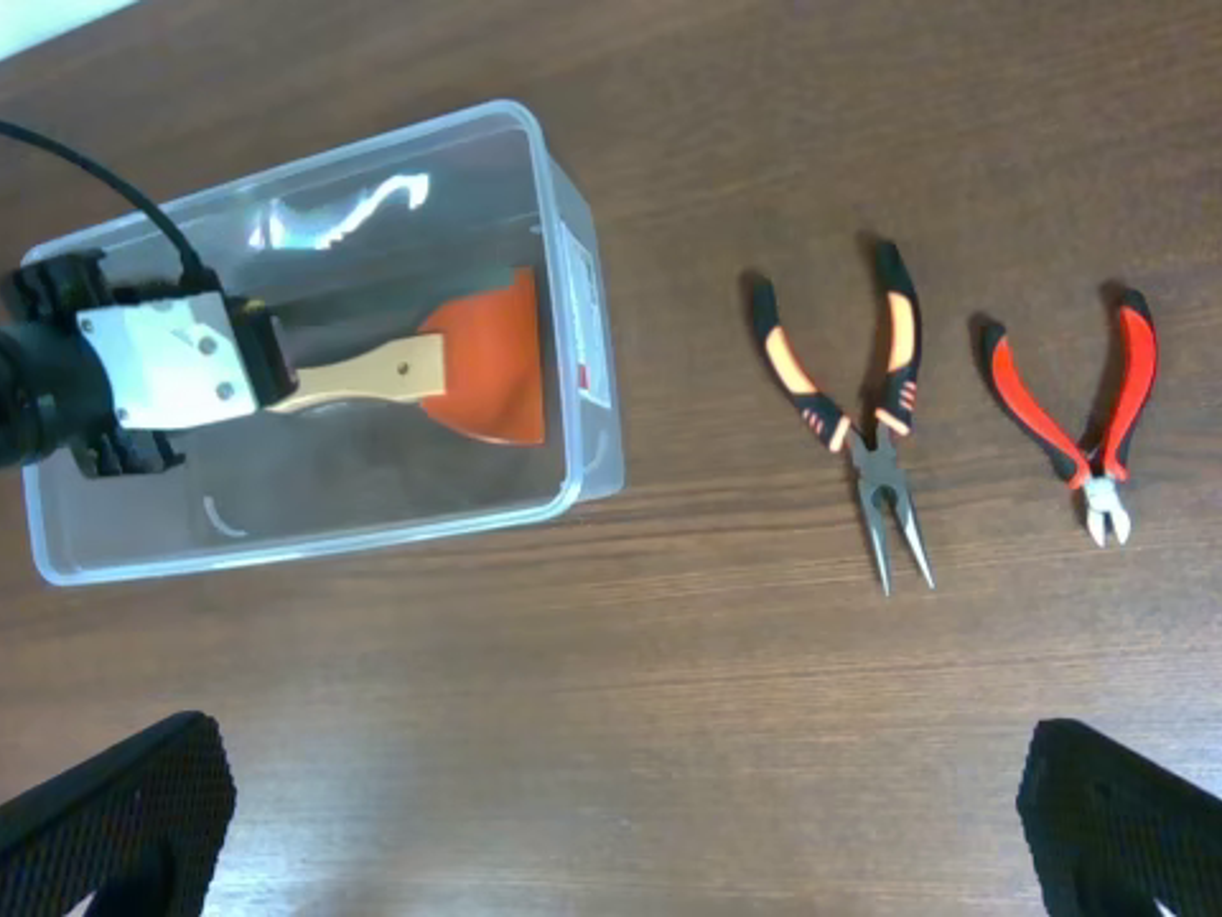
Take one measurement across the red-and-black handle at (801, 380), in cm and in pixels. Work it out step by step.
Physical size ≈ 8.8 cm
Endpoints: (752, 295), (840, 446)
Apparent size = √((840 − 752)² + (446 − 295)²) = 175 px
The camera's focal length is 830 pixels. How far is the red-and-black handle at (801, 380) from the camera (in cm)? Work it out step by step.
Distance from the camera = focal length × physical size / apparent size = 830 × 8.8 / 175 = 41.7 cm
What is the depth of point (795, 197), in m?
0.419
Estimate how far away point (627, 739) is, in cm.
43.0
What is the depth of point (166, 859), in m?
0.083
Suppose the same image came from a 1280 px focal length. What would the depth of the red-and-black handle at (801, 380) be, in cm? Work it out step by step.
Distance from the camera = focal length × physical size / apparent size = 1280 × 8.8 / 175 = 64.4 cm
